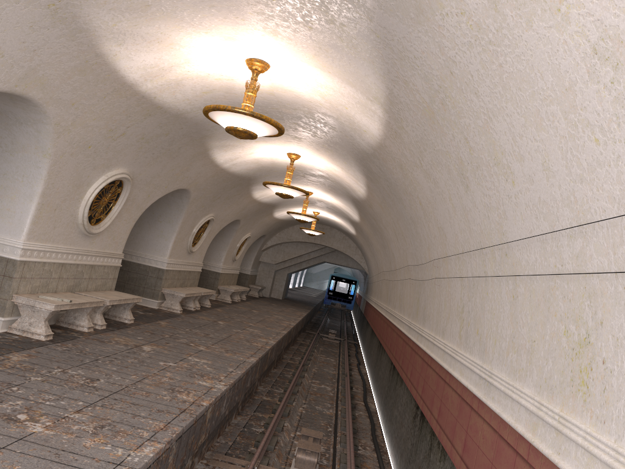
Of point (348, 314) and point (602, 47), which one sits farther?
point (348, 314)

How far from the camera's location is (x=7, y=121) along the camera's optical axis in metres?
6.70

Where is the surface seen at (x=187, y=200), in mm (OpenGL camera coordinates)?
(-2907, 789, -12606)

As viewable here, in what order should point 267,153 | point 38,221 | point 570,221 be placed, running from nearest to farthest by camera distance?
point 570,221 → point 38,221 → point 267,153

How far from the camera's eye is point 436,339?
665 cm

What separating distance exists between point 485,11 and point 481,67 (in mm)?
453

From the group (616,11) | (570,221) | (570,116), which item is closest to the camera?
(616,11)

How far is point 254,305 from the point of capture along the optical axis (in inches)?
805

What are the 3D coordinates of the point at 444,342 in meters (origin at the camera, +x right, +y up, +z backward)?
(1.49, -1.23, -6.14)

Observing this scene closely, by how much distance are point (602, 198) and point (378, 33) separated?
99.3 inches

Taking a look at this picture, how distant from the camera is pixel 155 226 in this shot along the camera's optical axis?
13245 mm

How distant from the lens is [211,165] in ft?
37.6

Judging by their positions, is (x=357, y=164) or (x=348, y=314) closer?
(x=357, y=164)

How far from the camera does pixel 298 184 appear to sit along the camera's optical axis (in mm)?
15197

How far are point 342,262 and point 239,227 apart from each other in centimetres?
1023

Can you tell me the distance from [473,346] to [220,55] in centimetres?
438

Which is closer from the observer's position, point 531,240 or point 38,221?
point 531,240

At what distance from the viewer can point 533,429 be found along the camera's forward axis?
10.5 ft

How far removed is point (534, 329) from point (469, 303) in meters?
1.79

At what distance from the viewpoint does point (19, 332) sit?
23.8ft

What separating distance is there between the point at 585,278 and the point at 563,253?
11.0 inches

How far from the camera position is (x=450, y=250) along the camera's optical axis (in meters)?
5.97

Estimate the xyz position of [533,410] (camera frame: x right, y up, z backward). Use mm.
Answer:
(1304, -1038, -3191)
